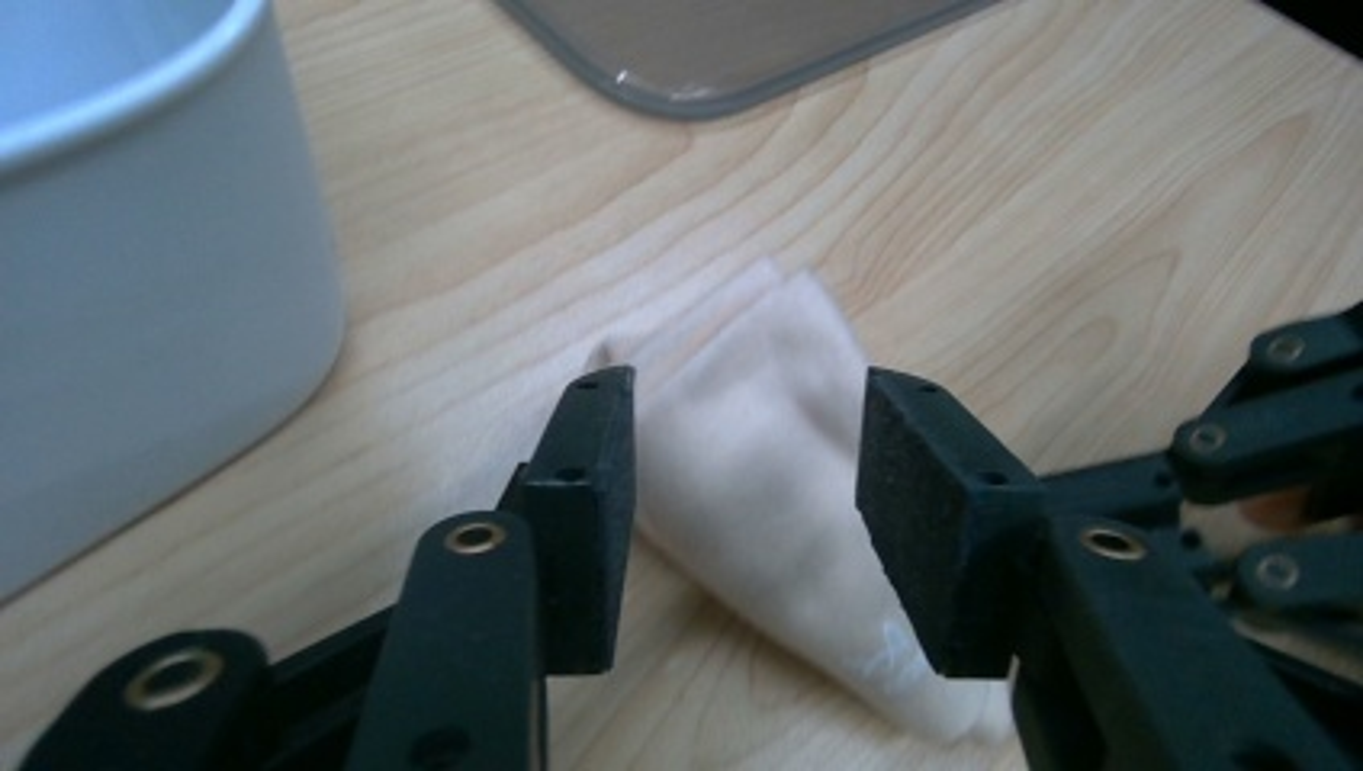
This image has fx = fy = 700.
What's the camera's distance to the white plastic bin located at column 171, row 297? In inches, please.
roughly 3.6 inches
